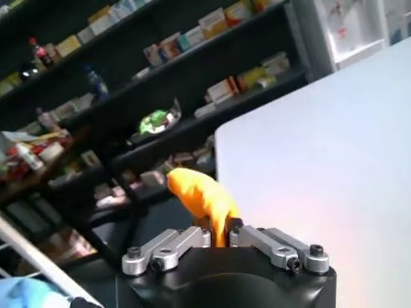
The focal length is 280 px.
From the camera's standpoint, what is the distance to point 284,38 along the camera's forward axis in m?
1.70

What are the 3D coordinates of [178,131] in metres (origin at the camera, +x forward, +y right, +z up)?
(1.727, -0.169, 0.138)

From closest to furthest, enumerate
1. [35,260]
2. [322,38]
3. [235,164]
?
[35,260] < [235,164] < [322,38]

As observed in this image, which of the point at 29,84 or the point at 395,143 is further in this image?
the point at 29,84

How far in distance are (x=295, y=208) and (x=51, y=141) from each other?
1.51 m

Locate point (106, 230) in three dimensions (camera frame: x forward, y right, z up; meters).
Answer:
(2.082, -0.755, -0.584)

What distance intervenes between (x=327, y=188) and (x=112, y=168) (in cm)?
161.2

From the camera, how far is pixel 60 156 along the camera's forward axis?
53.34 inches

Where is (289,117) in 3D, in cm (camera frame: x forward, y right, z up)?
(51.4, 15.7, 6.8)

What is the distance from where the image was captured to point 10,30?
5.428 ft

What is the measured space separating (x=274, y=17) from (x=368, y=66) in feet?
4.27

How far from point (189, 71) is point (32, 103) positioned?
115.8 centimetres

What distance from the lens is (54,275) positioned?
1.053 feet

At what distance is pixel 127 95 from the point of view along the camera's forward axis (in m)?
1.90

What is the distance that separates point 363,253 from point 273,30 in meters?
1.68

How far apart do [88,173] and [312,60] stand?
164.8 cm

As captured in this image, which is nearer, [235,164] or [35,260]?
[35,260]

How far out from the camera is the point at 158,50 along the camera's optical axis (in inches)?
67.32

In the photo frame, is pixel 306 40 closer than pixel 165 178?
Yes

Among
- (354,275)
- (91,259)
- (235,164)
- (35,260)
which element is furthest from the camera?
(91,259)

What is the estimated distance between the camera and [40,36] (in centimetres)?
173.3

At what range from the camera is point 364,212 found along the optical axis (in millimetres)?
284

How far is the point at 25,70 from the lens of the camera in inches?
65.89
